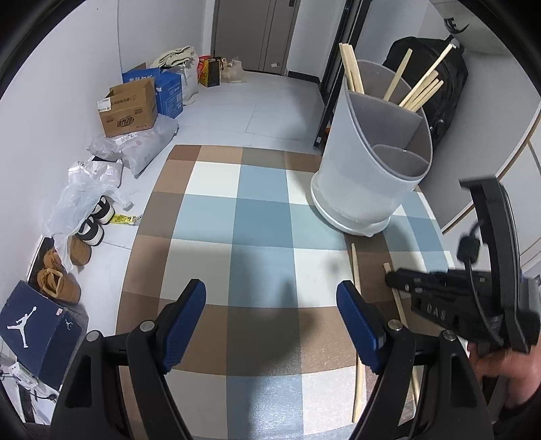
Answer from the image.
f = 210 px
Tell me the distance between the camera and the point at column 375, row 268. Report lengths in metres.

0.208 meters

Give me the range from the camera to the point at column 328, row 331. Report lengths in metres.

0.164 meters

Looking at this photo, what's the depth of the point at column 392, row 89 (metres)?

0.143 meters

